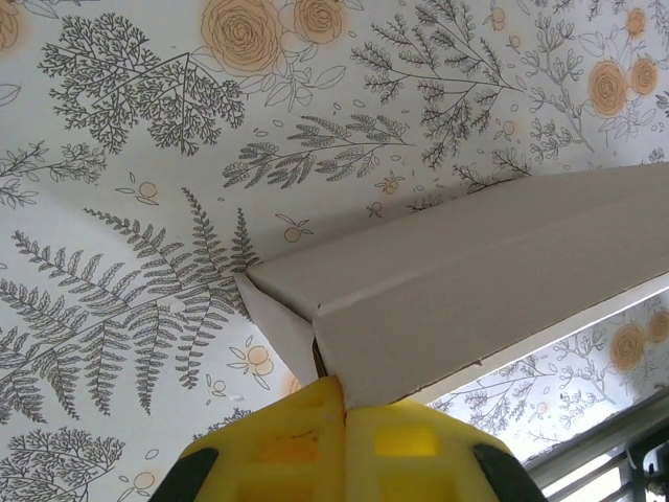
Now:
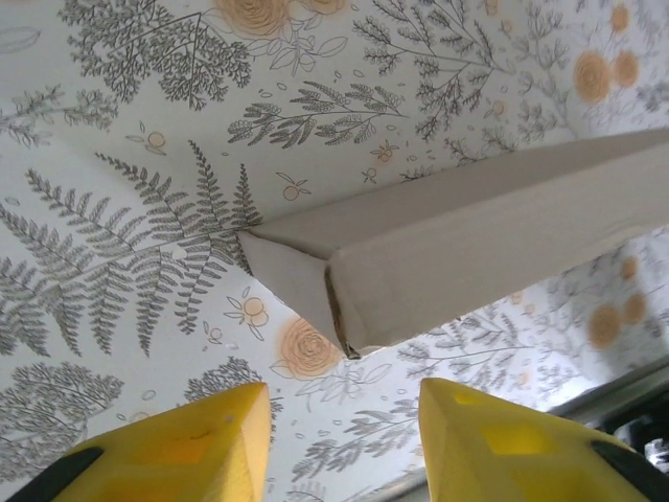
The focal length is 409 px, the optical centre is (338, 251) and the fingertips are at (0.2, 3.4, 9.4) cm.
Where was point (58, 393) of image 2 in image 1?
[56, 459]
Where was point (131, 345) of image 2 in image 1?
[131, 404]
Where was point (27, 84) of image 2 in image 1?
[10, 142]
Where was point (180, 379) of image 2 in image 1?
[184, 435]
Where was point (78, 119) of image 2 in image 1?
[65, 175]
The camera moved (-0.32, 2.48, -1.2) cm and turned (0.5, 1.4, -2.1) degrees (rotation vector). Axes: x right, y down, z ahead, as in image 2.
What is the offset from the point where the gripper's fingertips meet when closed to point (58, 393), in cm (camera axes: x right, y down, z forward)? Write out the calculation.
In image 1: (56, 459)
Lens distortion: small
Corrected for the turn = (56, 459) rotated by (-0.5, -1.4, 2.1) degrees = (32, 456)
Shift in y = 456 - 393 = 63 px
Pixels from centre = 456 - 251 = 205 px
Depth = (focal length * move down - pixels from centre * move ahead) / shift = (409 * 2.48 - 205 * (-1.2)) / 63 = (1014.32 - (-246)) / 63 = 1260.32 / 63 = 20.0 cm
Right of the camera ≈ -13.9 cm
Down from the camera ≈ 7.1 cm
From the fingertips = (right, down, depth) - fingertips = (-13.9, 7.1, 20.0) - (0.2, 3.4, 9.4) = (-14.1, 3.7, 10.6) cm
Between the fingers? no
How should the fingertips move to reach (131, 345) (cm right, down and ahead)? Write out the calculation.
In image 1: (131, 404)
Lens distortion: small
Corrected for the turn = (131, 404) rotated by (-0.5, -1.4, 2.1) degrees = (112, 402)
Shift in y = 402 - 345 = 57 px
Pixels from centre = 402 - 251 = 151 px
Depth = (focal length * move down - pixels from centre * move ahead) / shift = (409 * 2.48 - 151 * (-1.2)) / 57 = (1014.32 - (-181.2)) / 57 = 1195.52 / 57 = 21.0 cm
Right of the camera ≈ -10.8 cm
Down from the camera ≈ 4.9 cm
From the fingertips = (right, down, depth) - fingertips = (-10.8, 4.9, 21.0) - (0.2, 3.4, 9.4) = (-11.0, 1.5, 11.6) cm
Between the fingers? no
